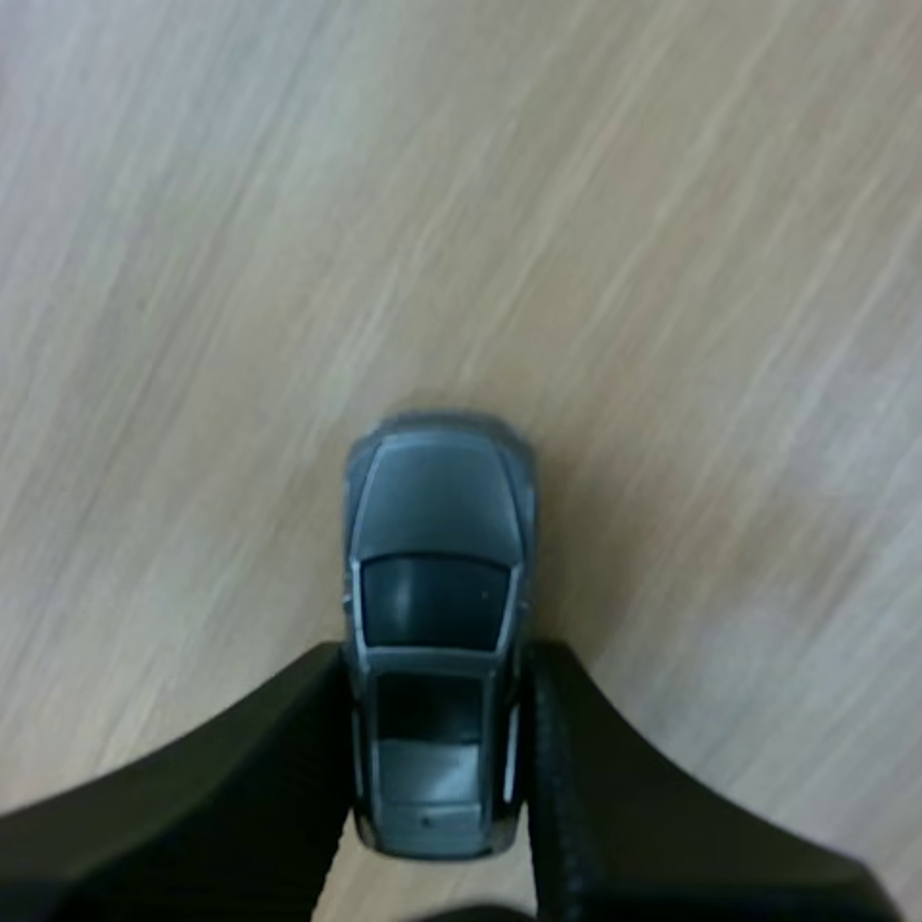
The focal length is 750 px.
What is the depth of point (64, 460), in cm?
11.7
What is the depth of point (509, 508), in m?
0.097
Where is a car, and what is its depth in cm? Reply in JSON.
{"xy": [435, 636], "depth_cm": 9.7}
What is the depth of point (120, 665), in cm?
12.7
